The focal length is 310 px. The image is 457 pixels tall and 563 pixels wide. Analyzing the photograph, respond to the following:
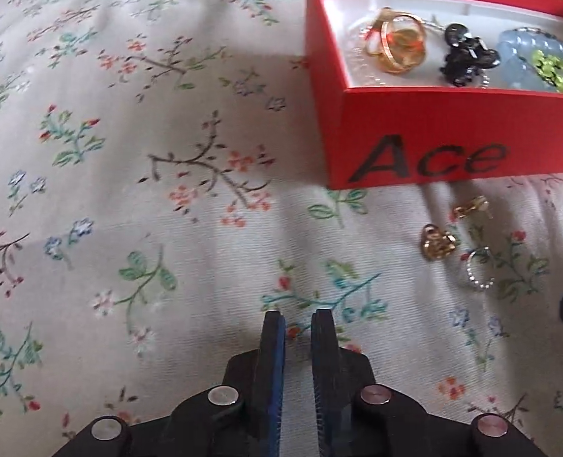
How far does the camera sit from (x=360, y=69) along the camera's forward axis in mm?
140

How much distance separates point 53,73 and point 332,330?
0.219 meters

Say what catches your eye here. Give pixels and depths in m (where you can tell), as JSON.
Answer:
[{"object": "red box", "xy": [474, 132], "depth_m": 0.128}, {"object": "gold earring", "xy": [438, 240], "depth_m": 0.149}, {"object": "bedspread", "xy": [92, 132], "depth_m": 0.168}, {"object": "blue bead bracelet", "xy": [519, 63]}, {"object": "silver ring", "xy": [478, 269]}]

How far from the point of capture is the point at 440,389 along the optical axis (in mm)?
119

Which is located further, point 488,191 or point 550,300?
point 488,191

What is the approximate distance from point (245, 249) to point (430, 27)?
0.140 meters

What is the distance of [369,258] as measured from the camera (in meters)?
0.144

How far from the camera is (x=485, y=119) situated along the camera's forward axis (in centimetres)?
12.0

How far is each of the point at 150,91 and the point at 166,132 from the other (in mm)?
36

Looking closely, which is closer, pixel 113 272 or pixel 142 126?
pixel 113 272

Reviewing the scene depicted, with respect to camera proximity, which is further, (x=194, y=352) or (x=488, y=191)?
(x=488, y=191)

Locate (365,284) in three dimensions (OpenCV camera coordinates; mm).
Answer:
(32, 21, 139)

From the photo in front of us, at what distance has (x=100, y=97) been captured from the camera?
7.04 inches

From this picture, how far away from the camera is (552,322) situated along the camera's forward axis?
0.405 feet

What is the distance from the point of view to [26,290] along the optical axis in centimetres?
12.9

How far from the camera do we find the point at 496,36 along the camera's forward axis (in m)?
0.154

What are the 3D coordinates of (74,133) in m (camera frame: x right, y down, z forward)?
(-0.107, -0.048, 0.168)

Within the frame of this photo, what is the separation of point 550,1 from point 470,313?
7.50 inches
